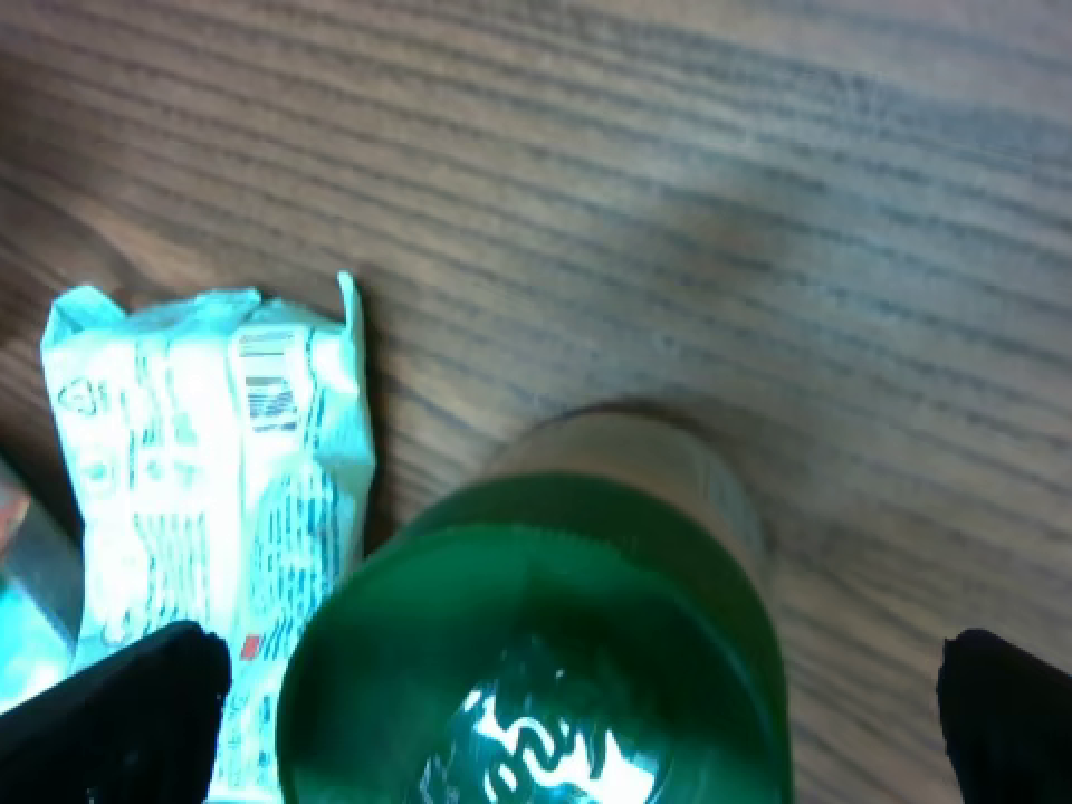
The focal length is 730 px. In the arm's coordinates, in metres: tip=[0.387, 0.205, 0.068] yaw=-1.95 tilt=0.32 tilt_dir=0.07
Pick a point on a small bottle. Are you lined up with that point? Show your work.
Small bottle: at (537, 662)
Where the gripper would land: (595, 664)
Error right in the image: about -0.004 m
Error up in the image: about 0.006 m
Image right, in the arm's axes = (cos(yaw), sin(yaw)) = (cos(-1.95), sin(-1.95)) = (-0.370, -0.929)
Image up, in the arm's axes = (-sin(yaw), cos(yaw)) = (0.929, -0.370)
Move = error right * image right + error up * image up = -0.004 * (-0.370, -0.929) + 0.006 * (0.929, -0.370) = (0.007, 0.001) m
Goal = tip + move = (0.387, 0.205) + (0.007, 0.001) = (0.394, 0.206) m
Distance to move = sqrt(0.007^2 + 0.001^2) = 0.007 m
Lined up (within 0.02 m)? 0.007 < 0.02, so yes
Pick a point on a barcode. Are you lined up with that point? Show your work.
Barcode: at (262, 347)
Where the gripper would land: (595, 664)
Error right in the image: about -0.081 m
Error up in the image: about 0.037 m
Image right, in the arm's axes = (cos(yaw), sin(yaw)) = (cos(-1.95), sin(-1.95)) = (-0.370, -0.929)
Image up, in the arm's axes = (-sin(yaw), cos(yaw)) = (0.929, -0.370)
Move = error right * image right + error up * image up = -0.081 * (-0.370, -0.929) + 0.037 * (0.929, -0.370) = (0.064, 0.062) m
Goal = tip + move = (0.387, 0.205) + (0.064, 0.062) = (0.451, 0.267) m
Distance to move = sqrt(0.064^2 + 0.062^2) = 0.089 m
Lined up (within 0.02 m)? 0.089 >= 0.02, so no
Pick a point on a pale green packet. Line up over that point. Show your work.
Pale green packet: at (204, 387)
Where the gripper would land: (595, 664)
Error right in the image: about -0.096 m
Error up in the image: about 0.027 m
Image right, in the arm's axes = (cos(yaw), sin(yaw)) = (cos(-1.95), sin(-1.95)) = (-0.370, -0.929)
Image up, in the arm's axes = (-sin(yaw), cos(yaw)) = (0.929, -0.370)
Move = error right * image right + error up * image up = -0.096 * (-0.370, -0.929) + 0.027 * (0.929, -0.370) = (0.061, 0.079) m
Goal = tip + move = (0.387, 0.205) + (0.061, 0.079) = (0.448, 0.284) m
Distance to move = sqrt(0.061^2 + 0.079^2) = 0.100 m
Lined up before moving (within 0.02 m)? 0.100 >= 0.02, so no
